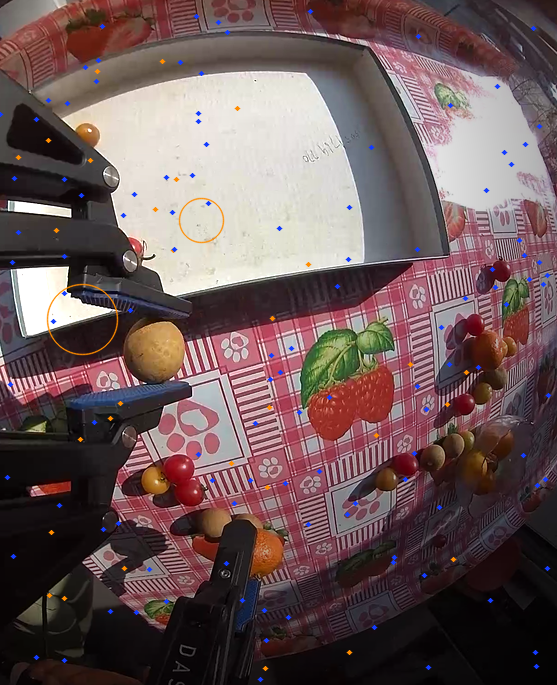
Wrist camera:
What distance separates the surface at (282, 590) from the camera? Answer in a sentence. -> Its depth is about 23.3cm.
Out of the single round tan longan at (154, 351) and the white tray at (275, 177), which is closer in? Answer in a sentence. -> The single round tan longan is closer to the camera.
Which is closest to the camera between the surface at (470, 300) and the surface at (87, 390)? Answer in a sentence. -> That would be the surface at (87, 390).
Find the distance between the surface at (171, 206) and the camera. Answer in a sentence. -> Its depth is about 15.7cm.
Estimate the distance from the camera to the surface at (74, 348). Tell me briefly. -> Somewhere near 15.8cm.
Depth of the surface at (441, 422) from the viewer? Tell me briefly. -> Looks like 23.5cm.
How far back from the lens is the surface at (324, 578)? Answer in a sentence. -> It's 24.2cm away.
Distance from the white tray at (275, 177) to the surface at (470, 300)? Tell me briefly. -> Close to 20.5cm.
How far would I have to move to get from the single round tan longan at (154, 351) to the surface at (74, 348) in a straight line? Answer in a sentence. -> My estimate is 10.9cm.
